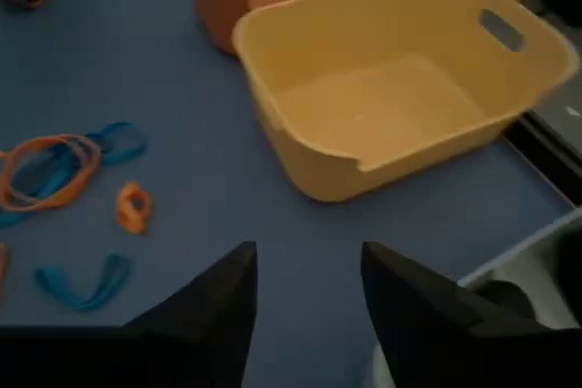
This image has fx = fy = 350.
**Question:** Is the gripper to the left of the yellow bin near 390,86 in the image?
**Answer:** yep

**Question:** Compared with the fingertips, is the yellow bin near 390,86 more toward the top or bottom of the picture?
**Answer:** top

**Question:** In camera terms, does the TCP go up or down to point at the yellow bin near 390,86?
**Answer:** up

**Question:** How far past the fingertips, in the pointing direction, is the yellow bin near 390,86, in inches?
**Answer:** 9.3

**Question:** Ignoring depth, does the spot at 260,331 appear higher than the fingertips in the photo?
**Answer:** nope

